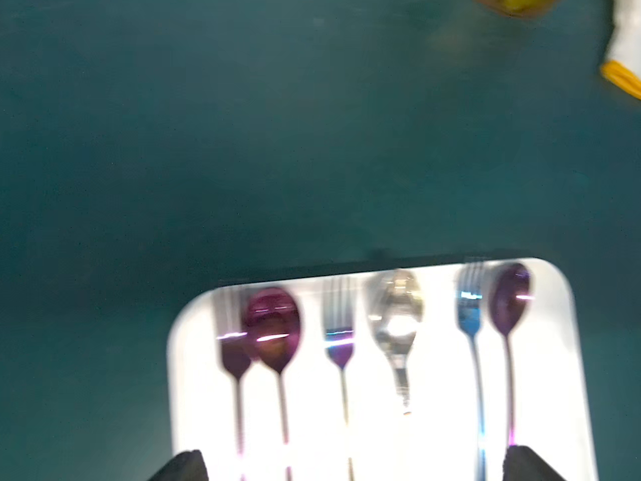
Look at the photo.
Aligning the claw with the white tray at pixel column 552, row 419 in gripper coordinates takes 166 millimeters right and 153 millimeters down.
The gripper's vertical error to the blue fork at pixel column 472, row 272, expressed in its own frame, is 45 millimeters down.
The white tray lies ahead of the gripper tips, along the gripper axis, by 131 millimeters.
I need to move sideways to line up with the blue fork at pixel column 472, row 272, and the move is 95 millimeters right.
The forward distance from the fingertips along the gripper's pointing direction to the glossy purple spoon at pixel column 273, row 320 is 113 millimeters.
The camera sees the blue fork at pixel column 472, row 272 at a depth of 272 millimeters.
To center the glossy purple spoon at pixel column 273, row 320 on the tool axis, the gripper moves 53 millimeters left and 43 millimeters down.
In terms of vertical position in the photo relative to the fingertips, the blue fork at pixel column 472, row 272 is further up.
